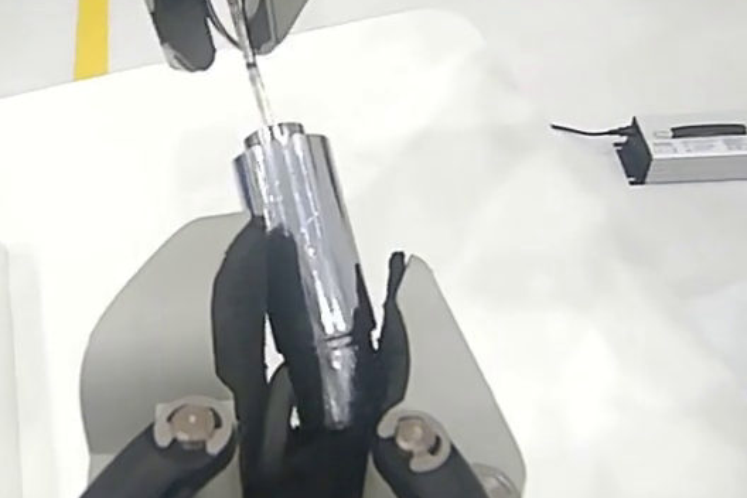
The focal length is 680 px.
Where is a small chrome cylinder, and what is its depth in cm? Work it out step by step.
Pixel: (282, 167)
Endpoints: (275, 124), (347, 426)
Apparent span = √((347 − 275)² + (426 − 124)²) = 310 px
Actual span ≈ 5.6 cm
Depth = focal length × actual span / apparent span = 680 × 5.6 / 310 = 12.3 cm
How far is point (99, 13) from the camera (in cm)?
211.4
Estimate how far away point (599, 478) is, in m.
0.35
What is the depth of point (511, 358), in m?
0.40
